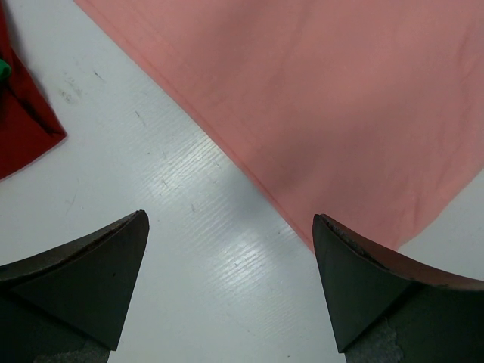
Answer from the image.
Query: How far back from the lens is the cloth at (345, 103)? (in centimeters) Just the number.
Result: 26.9
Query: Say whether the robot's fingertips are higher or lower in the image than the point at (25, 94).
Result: lower
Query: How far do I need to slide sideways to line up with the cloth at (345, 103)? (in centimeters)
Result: right 9.9
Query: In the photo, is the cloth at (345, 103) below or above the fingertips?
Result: above
